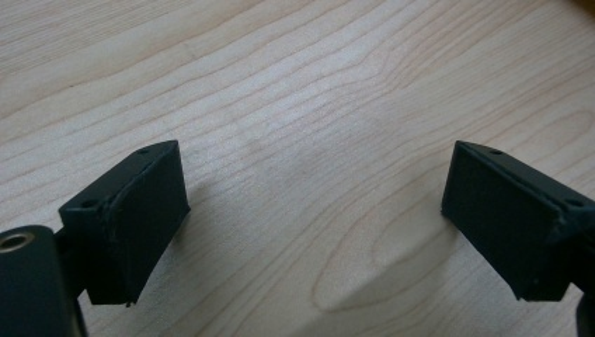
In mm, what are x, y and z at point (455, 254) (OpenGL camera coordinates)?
(52, -29, -101)

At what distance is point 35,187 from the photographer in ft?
0.35

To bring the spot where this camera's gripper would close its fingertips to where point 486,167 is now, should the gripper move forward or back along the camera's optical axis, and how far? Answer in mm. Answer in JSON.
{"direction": "back", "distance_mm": 31}

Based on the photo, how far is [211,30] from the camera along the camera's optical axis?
0.440 feet

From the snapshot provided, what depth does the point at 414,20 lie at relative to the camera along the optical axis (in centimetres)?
13.9

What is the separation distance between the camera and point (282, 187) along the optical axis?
10.8cm

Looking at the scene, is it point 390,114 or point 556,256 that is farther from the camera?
point 390,114

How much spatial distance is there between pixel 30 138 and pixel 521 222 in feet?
0.52

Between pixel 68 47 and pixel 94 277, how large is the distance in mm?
114

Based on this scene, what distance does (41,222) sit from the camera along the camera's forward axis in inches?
4.01

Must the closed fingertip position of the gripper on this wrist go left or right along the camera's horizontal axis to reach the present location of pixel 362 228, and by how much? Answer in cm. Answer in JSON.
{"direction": "right", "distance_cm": 1.7}

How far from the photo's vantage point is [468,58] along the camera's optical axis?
0.433 feet

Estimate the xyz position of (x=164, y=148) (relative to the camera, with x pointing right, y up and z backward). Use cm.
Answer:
(-3.6, 0.6, -8.3)

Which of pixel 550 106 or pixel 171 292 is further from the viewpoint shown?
pixel 550 106

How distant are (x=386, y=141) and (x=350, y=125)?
15mm

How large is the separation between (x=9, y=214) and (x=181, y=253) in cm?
6.1

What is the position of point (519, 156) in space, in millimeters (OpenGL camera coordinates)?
(84, 5, -115)

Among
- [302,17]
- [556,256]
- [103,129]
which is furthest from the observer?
[302,17]

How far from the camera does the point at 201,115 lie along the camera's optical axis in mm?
118

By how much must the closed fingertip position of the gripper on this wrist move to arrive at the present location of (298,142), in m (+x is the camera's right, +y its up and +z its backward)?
(-0.005, 0.005, -0.007)

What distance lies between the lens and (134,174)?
70 millimetres

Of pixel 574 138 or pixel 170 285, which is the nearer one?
pixel 170 285

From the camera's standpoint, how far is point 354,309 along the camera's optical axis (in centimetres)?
9.4

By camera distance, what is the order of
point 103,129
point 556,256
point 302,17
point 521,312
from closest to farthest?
point 556,256
point 521,312
point 103,129
point 302,17

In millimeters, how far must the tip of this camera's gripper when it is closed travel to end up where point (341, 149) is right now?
14

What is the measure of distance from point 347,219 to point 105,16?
0.14 meters

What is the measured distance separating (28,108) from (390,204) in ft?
0.47
